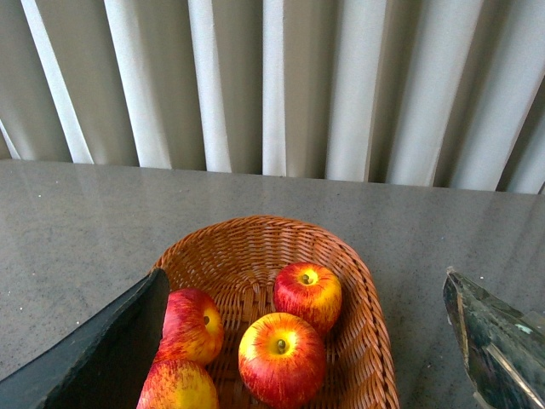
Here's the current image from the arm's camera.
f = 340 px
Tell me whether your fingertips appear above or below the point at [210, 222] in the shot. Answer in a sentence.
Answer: The fingertips appear below the point at [210, 222] in the shot.
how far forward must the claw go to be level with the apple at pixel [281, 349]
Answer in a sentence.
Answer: The remaining forward travel before the fingers are even with the apple at pixel [281, 349] is 10.1 centimetres.
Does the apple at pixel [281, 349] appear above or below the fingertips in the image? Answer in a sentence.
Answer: In the image, the apple at pixel [281, 349] is below the fingertips.
